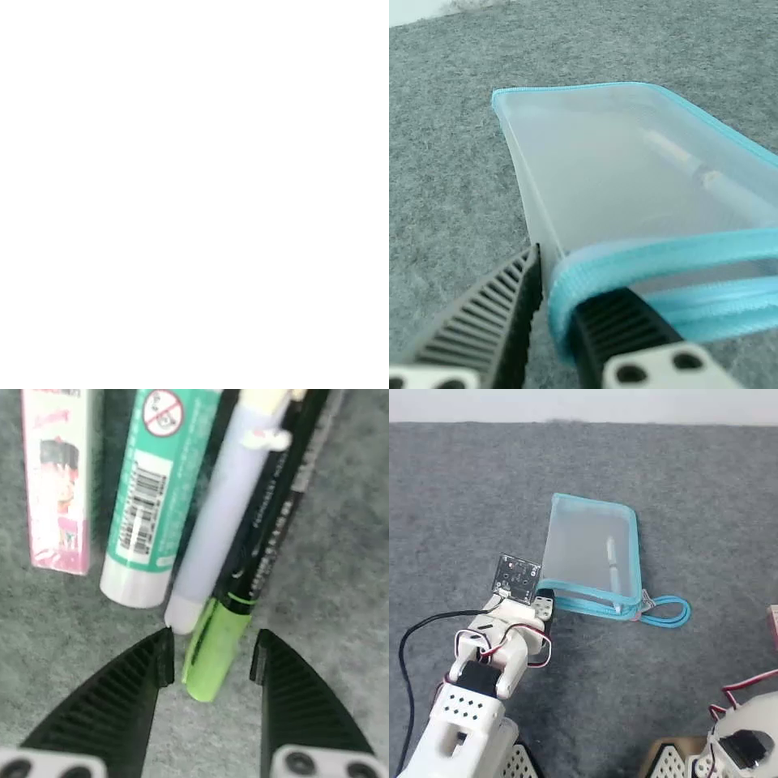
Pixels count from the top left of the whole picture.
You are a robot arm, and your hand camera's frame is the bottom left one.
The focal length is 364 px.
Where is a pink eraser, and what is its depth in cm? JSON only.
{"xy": [59, 478], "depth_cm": 9.9}
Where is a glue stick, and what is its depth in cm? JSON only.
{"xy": [153, 495], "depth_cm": 9.8}
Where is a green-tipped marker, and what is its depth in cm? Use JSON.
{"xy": [250, 576], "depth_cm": 11.7}
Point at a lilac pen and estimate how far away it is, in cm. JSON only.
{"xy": [222, 510], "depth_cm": 10.6}
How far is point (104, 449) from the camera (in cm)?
11.0
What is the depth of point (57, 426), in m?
0.093
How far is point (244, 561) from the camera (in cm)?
11.6
